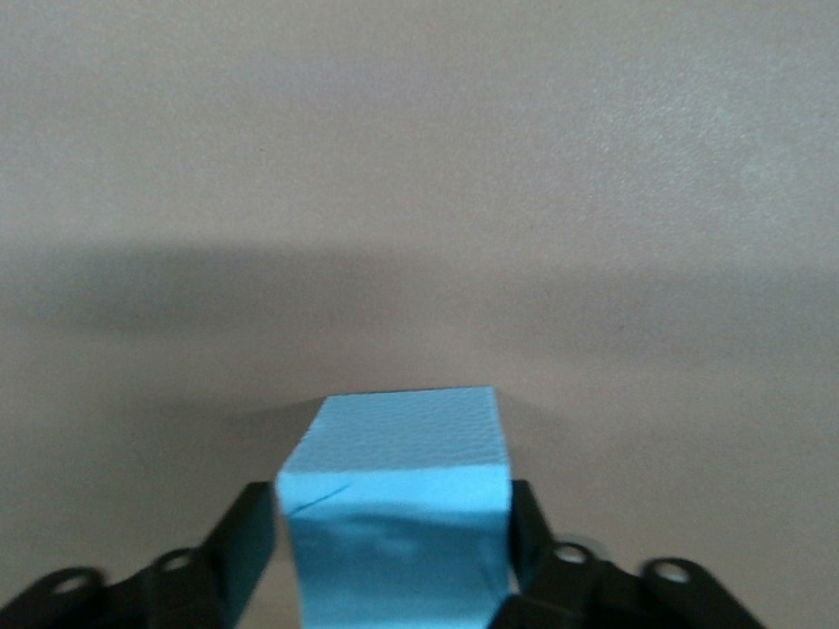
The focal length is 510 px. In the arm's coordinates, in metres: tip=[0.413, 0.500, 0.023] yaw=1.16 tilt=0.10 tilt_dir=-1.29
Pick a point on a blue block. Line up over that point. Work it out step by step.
Blue block: at (395, 484)
Spot straight below the gripper: (389, 501)
Error right in the image ≈ 0.007 m
Error up in the image ≈ 0.026 m
Image right, in the arm's axes = (cos(yaw), sin(yaw)) = (cos(1.16), sin(1.16)) = (0.399, 0.917)
Image up, in the arm's axes = (-sin(yaw), cos(yaw)) = (-0.917, 0.399)
Move = error right × image right + error up × image up = 0.007 × (0.399, 0.917) + 0.026 × (-0.917, 0.399) = (-0.021, 0.017) m
Goal = tip + move = (0.413, 0.500) + (-0.021, 0.017) = (0.392, 0.517) m
Length of the move = √((-0.021)² + 0.017²) = 0.027 m
Lined up before moving (within 0.02 m)? 0.027 ≥ 0.02, so no
